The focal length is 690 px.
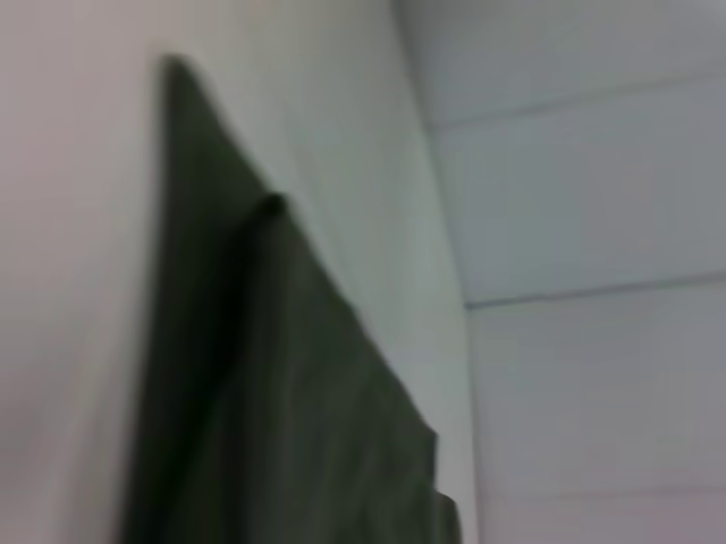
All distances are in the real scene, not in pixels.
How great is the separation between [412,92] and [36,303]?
836 mm

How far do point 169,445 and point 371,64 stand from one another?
526 millimetres

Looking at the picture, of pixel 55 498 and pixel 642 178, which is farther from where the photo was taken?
pixel 642 178

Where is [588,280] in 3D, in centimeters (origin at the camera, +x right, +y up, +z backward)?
(41.7, -0.7, -124.3)

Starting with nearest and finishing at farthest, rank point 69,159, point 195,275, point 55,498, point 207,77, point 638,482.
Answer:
point 55,498 < point 69,159 < point 195,275 < point 207,77 < point 638,482

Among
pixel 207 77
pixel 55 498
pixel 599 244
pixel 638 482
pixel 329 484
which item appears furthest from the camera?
pixel 599 244

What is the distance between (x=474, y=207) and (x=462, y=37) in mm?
296

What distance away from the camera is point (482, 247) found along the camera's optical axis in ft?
3.992

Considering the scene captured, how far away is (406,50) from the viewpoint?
963 mm

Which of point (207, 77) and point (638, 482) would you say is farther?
point (638, 482)

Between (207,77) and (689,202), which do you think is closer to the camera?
(207,77)

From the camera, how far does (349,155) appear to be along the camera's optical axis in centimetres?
53.1

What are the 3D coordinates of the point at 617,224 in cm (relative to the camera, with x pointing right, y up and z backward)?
(43.7, 8.6, -115.7)

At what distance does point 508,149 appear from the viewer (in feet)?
3.541

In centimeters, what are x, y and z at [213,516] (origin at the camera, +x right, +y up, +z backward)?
(-4.4, -7.5, -21.8)

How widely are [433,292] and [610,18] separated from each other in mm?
443

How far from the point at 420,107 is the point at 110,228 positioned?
84.9 centimetres

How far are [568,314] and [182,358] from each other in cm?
110.5

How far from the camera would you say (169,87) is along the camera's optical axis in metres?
0.259

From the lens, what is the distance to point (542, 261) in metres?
1.226

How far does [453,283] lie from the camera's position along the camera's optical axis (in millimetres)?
1123

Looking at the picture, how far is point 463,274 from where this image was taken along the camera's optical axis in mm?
1262

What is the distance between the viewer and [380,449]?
47.9cm
